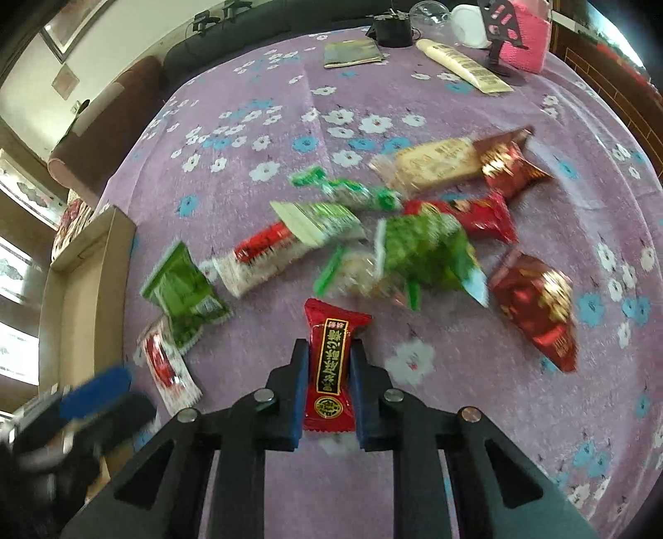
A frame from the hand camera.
Which one is more distant from the lens: the red snack packet at <332, 365> or the point at <270, 188>?
Answer:
It's the point at <270, 188>.
What's the camera depth reading for the point at <320, 412>? A rough figure will do.
Answer:
11 cm.
Could you estimate how far the point at <129, 316> is from the camera? A rough figure will do.
Answer:
Close to 18 cm.
If I'm looking through this camera, how far away is the point at <133, 129>? A rough figure will do.
Answer:
I'd say 89 cm.
